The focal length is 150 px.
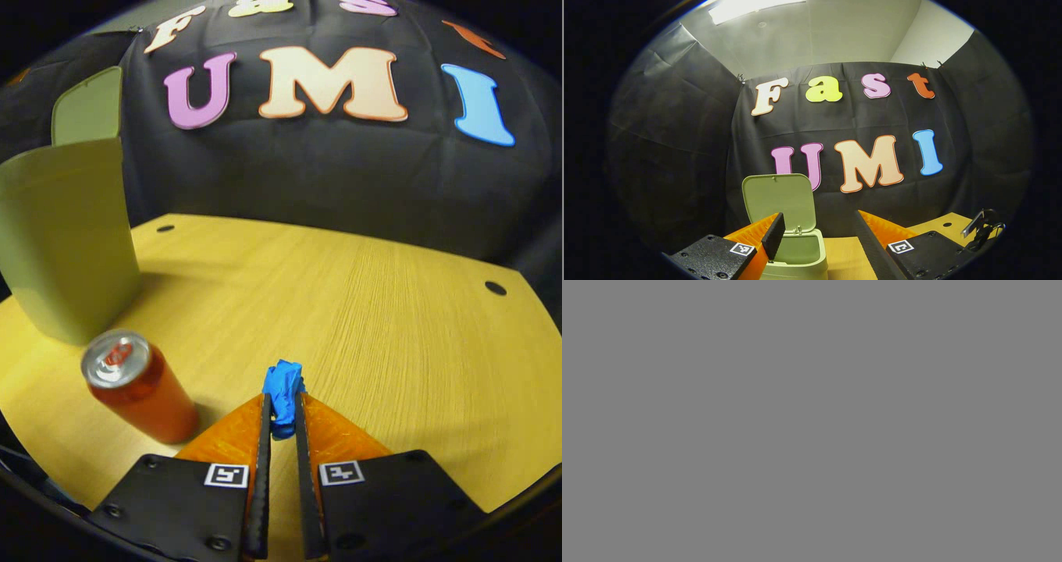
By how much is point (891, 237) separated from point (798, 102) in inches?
34.68

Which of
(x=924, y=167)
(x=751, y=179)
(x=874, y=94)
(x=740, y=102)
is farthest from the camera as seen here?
(x=740, y=102)

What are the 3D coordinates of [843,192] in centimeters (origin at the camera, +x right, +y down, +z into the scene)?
(15.4, 29.9, 66.5)

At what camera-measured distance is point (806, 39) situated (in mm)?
1535

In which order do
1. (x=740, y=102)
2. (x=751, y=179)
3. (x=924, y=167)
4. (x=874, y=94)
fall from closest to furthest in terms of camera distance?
(x=751, y=179) → (x=924, y=167) → (x=874, y=94) → (x=740, y=102)

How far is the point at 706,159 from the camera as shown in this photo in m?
0.618

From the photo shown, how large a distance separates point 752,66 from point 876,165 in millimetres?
2383

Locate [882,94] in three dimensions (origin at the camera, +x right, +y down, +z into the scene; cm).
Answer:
(42.3, -32.7, 78.1)

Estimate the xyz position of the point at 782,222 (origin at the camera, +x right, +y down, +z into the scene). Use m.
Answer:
(-0.035, 0.103, 0.132)

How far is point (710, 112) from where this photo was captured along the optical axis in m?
0.675

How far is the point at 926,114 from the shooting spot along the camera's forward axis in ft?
2.151

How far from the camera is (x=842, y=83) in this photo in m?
0.858

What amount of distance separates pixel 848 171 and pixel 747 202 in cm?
51.4

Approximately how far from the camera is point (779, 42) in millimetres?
1558

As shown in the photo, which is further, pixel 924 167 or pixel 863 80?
pixel 863 80

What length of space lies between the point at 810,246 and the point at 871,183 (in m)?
0.476

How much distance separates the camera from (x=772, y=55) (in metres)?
1.774

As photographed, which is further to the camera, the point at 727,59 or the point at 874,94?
the point at 727,59

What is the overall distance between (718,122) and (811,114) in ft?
1.912

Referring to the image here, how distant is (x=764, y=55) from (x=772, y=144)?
1841mm

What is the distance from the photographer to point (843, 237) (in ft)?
1.932

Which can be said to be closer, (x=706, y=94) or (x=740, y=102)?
(x=706, y=94)

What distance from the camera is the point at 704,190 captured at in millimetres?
553
